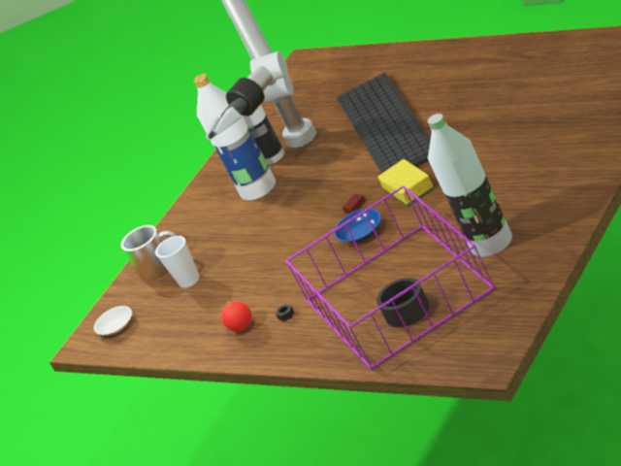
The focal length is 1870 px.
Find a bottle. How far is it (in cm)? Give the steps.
Pixel: (467, 189)
Opposite edges: (444, 193), (484, 175)
Size in pixels = √((484 − 444)² + (193 − 175)²) = 44 px
True size ≈ 8.6 cm
Depth = focal length × true size / size in pixels = 1870 × 8.6 / 44 = 365.5 cm
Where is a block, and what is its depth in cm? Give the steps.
Pixel: (353, 203)
Opposite edges: (346, 212), (361, 195)
Size in pixels = √((361 − 346)² + (212 − 195)²) = 23 px
True size ≈ 5.1 cm
Depth = focal length × true size / size in pixels = 1870 × 5.1 / 23 = 414.7 cm
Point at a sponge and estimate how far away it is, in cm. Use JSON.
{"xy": [406, 179], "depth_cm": 396.7}
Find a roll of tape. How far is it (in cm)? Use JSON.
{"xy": [407, 309], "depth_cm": 360.3}
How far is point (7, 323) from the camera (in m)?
5.564
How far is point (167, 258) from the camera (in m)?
4.005
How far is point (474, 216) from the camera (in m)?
3.643
